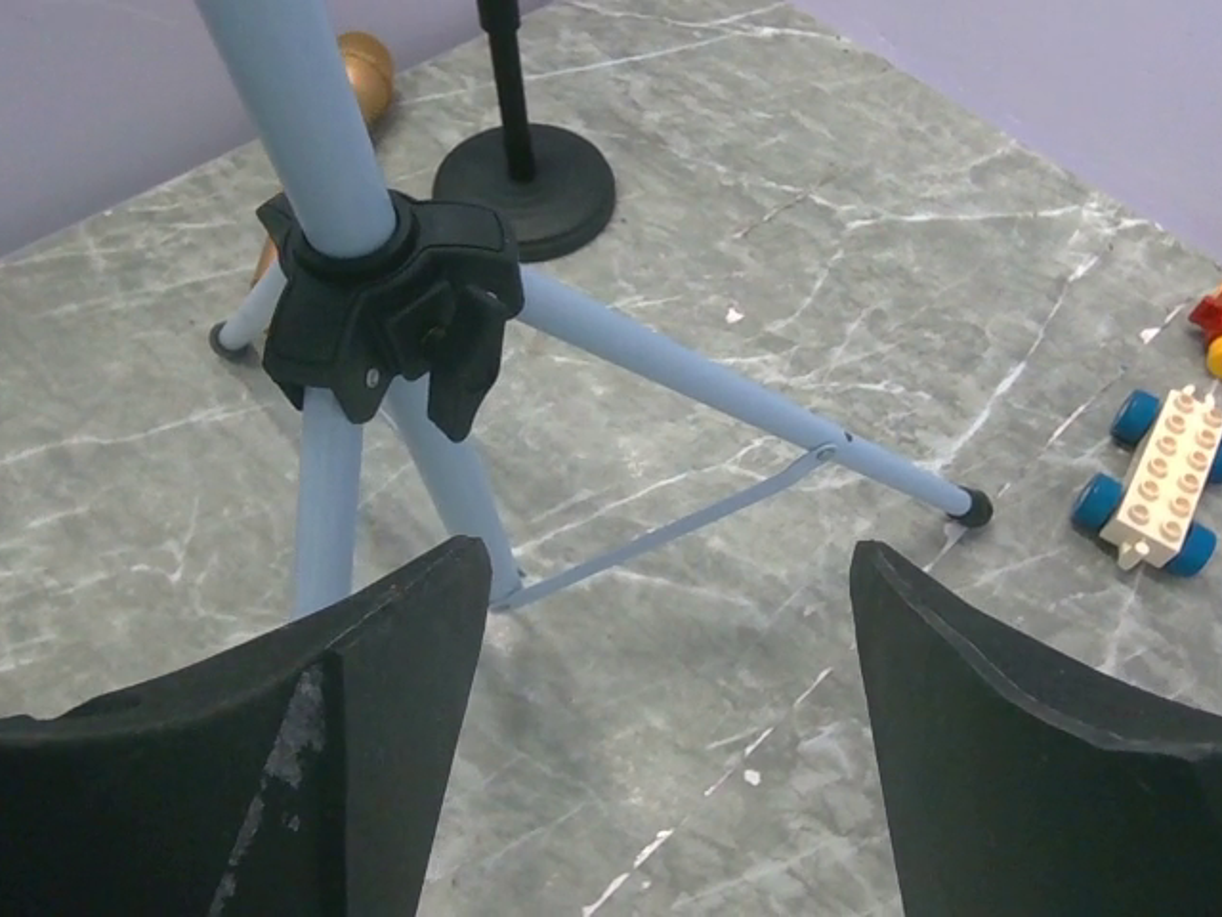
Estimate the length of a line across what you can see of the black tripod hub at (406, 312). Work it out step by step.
Actual size ≈ 5.3 cm
Edge pixels: (283, 292), (503, 329)
Size in the image = √((503 - 283)² + (329 - 292)²) = 223 px
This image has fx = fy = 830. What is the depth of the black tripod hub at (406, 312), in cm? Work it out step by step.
Depth = focal length · actual size / size in the image = 830 · 5.3 / 223 = 19.7 cm
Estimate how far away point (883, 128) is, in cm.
59.0
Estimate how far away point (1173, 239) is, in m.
0.544
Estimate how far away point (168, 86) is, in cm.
53.0
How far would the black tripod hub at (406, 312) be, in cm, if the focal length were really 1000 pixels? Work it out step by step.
Depth = focal length · actual size / size in the image = 1000 · 5.3 / 223 = 23.8 cm
